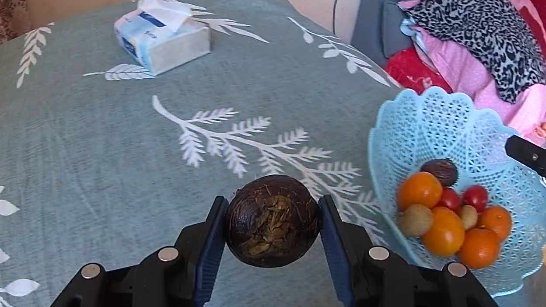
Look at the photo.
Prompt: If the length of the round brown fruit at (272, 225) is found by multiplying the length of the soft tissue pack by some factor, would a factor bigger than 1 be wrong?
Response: yes

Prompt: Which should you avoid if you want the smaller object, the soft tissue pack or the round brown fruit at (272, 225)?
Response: the soft tissue pack

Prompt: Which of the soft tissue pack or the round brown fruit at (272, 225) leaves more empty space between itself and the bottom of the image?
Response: the soft tissue pack

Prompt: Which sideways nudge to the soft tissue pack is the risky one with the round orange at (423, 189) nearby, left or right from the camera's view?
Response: right

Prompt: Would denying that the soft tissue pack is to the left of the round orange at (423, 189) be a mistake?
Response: yes

